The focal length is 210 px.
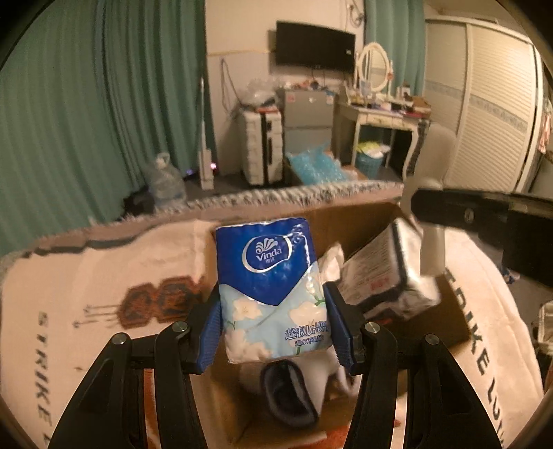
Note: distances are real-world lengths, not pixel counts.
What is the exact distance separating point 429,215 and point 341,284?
14.6 cm

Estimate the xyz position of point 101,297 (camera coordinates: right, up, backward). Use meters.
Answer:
(-0.273, -0.103, -0.242)

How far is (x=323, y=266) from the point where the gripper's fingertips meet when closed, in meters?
0.108

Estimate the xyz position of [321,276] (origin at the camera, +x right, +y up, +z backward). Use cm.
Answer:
(5.0, -4.6, -21.7)

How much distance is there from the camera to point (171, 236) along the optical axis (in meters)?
0.320

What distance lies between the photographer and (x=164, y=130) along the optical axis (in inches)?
61.37

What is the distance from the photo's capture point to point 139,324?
8.77 inches

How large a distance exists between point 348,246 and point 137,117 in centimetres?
198.7

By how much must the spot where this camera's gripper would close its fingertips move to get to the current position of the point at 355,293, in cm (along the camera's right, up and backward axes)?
(7.8, -2.4, -6.0)

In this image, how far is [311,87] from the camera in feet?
4.348

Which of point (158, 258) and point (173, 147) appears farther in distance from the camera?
point (173, 147)

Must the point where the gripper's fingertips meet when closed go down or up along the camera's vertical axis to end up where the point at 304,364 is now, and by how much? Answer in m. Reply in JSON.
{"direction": "down", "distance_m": 0.046}

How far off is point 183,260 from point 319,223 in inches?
8.06

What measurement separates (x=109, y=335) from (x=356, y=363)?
1.028 feet

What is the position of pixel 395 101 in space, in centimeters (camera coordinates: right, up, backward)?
(113.9, 122.2, -148.1)

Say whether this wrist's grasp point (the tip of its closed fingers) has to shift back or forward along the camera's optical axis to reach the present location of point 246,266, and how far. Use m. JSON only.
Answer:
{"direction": "back", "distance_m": 0.032}

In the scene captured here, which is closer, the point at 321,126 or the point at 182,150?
the point at 321,126

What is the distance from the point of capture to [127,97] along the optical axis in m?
1.217

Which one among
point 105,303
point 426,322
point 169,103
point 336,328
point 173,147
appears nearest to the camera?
point 336,328

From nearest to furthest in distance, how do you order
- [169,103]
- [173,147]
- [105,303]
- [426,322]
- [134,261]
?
[426,322] → [105,303] → [134,261] → [169,103] → [173,147]

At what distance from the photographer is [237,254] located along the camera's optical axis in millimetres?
102

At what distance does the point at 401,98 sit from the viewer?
154.0 cm

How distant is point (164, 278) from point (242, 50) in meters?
1.813

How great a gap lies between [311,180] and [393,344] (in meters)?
1.289

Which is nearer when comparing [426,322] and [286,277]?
[286,277]

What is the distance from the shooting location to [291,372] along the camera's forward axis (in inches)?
4.08

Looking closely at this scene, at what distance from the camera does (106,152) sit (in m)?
1.234
